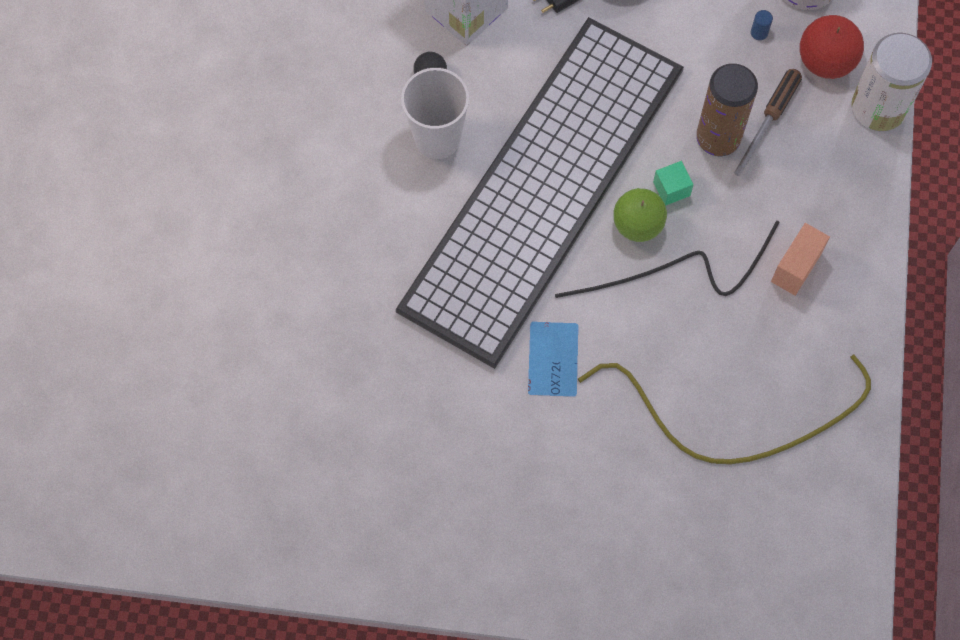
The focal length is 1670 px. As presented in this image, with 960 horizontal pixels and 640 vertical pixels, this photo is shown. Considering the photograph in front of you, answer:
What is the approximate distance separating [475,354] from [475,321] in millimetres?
38

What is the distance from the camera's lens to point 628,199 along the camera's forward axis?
1874mm

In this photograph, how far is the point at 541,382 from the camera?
6.086ft

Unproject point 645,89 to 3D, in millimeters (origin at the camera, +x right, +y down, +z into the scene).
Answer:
(194, -270, 1959)

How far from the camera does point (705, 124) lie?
74.66 inches

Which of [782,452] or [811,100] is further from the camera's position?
[811,100]

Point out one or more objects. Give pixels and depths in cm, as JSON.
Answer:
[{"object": "screwdriver", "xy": [773, 111], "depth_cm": 194.6}]

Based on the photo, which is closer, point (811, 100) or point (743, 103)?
point (743, 103)

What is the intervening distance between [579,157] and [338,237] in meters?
0.293

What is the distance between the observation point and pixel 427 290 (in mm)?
1875

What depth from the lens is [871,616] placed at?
176.6cm

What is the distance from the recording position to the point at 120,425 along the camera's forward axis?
1.841 metres

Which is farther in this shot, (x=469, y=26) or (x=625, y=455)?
(x=469, y=26)

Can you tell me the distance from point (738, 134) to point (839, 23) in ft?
0.596

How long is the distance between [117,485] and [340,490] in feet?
0.796

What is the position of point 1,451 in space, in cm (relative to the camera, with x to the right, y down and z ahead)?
(-52.3, 14.4, 183.2)

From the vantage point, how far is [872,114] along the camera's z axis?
192.4 centimetres

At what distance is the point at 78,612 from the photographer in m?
2.691
